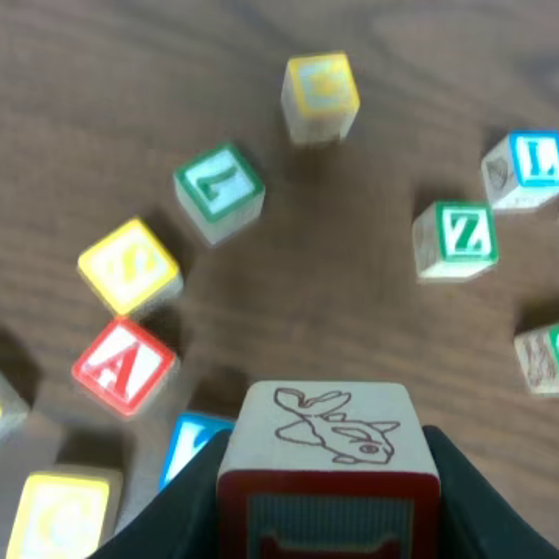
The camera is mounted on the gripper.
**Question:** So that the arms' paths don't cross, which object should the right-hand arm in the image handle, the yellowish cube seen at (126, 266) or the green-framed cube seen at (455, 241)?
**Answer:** the green-framed cube

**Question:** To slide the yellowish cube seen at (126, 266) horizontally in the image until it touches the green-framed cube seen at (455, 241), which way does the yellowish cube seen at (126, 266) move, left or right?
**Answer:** right

